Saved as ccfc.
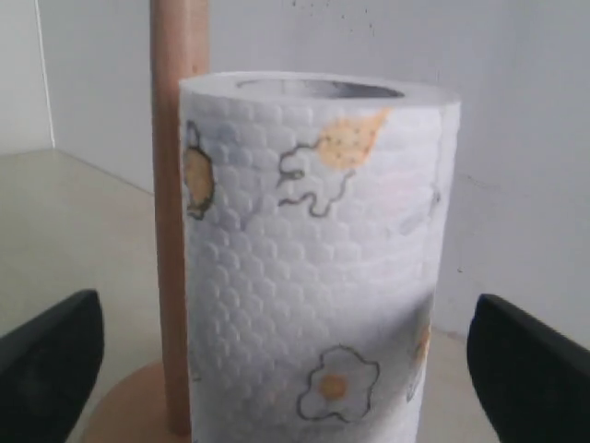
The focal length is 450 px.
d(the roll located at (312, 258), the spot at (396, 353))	4 centimeters
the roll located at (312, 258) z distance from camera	10 centimeters
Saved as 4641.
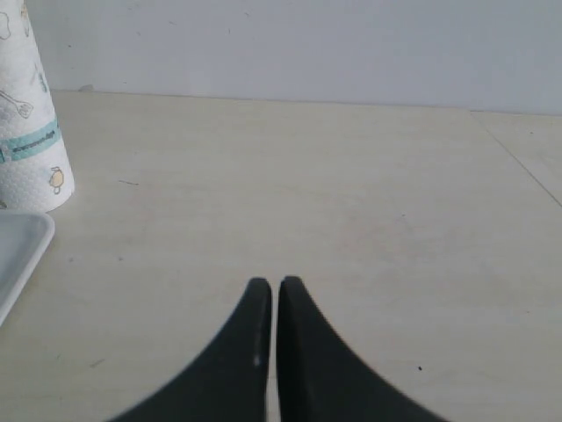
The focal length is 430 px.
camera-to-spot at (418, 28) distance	62 centimeters
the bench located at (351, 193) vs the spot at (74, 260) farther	The bench located at (351, 193)
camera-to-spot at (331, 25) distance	61 centimeters
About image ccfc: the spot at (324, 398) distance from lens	11 centimeters
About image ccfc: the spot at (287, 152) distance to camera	10 centimeters
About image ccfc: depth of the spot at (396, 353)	12 centimeters
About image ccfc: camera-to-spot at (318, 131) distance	9 centimeters
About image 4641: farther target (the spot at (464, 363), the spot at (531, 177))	The spot at (531, 177)
